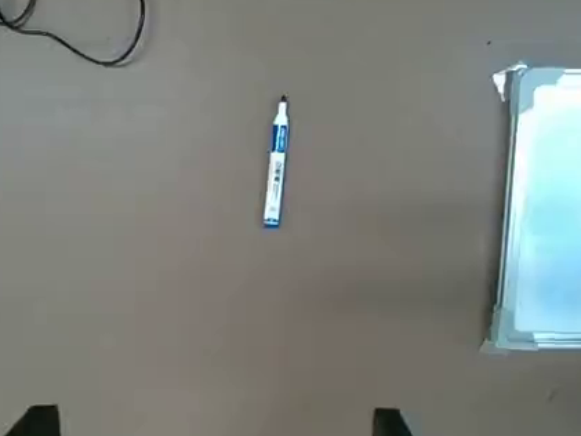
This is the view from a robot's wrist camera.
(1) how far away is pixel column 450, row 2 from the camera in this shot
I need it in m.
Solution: I'd estimate 0.559 m.
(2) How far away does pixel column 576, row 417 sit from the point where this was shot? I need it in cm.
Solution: Its depth is about 62.1 cm.
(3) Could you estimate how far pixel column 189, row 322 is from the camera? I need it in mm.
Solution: About 585 mm.
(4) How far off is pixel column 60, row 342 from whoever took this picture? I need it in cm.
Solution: The camera is 58.0 cm from pixel column 60, row 342.
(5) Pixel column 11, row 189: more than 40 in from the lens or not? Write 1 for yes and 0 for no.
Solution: 0
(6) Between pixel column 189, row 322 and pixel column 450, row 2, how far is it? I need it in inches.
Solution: ~16.9 in
